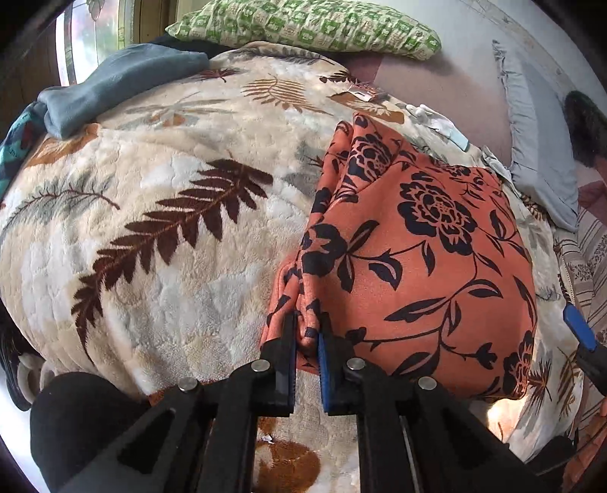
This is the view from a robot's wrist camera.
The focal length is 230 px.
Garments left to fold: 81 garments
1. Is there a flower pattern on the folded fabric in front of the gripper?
Yes, there is.
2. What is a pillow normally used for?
It supports a person's head while they rest or sleep.
3. How long would a straight line from pixel (257,178) to the orange floral garment @ (417,242) be?
0.136 metres
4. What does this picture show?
A gripper reaches over a bed toward a piece of folded patterned fabric, with pillows and other cloth items around it.
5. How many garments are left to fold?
81 garments
